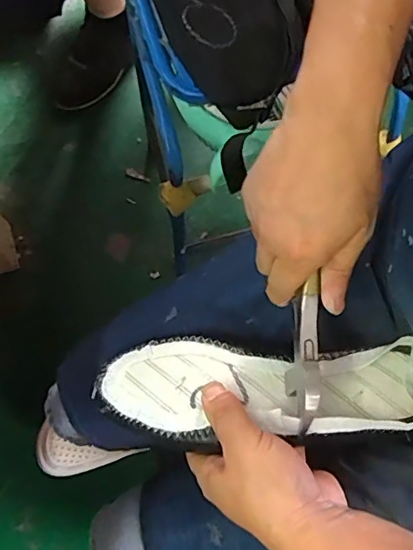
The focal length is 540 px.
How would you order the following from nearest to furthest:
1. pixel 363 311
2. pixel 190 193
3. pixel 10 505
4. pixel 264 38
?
1. pixel 363 311
2. pixel 264 38
3. pixel 190 193
4. pixel 10 505

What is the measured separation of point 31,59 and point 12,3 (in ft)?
1.045

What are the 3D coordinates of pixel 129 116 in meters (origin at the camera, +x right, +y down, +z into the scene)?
(-0.156, -0.330, 1.156)

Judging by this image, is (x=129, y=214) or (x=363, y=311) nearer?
(x=363, y=311)

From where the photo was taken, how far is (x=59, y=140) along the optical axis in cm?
115.9

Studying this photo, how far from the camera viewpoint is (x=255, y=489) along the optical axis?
0.309 metres

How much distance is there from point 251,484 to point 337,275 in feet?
0.461

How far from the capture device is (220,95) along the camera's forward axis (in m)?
0.539

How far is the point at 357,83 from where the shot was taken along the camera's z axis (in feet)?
1.006

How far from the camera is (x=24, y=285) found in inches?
42.17

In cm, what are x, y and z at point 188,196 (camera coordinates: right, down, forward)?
(-2.3, -11.3, 78.7)

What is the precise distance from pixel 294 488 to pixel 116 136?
96.7 centimetres

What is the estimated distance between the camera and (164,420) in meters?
0.378

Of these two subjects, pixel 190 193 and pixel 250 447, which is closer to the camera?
pixel 250 447

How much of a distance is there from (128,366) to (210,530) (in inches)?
5.49

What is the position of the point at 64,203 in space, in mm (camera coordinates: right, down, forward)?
(-281, -142, 1119)

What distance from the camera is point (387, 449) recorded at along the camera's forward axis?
0.372 metres

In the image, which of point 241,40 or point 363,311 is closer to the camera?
point 363,311

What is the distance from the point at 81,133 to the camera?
3.790 feet

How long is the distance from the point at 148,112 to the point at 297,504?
84.7 cm

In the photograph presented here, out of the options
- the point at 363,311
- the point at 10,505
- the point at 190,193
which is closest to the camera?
the point at 363,311

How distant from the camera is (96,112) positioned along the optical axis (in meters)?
1.167

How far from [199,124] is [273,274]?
1.506 feet
